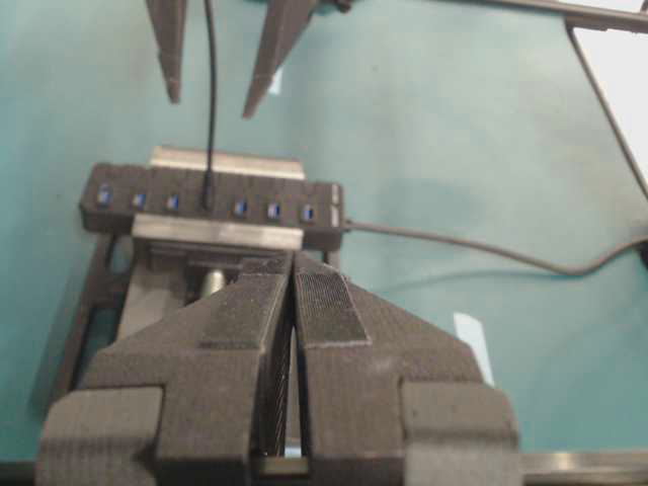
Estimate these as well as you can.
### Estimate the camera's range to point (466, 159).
21.4 inches.

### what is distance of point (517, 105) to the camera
23.8 inches.

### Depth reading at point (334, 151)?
20.8 inches.

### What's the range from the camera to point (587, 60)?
26.7 inches.

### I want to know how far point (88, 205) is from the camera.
15.3 inches.

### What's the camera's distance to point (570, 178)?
21.4 inches.

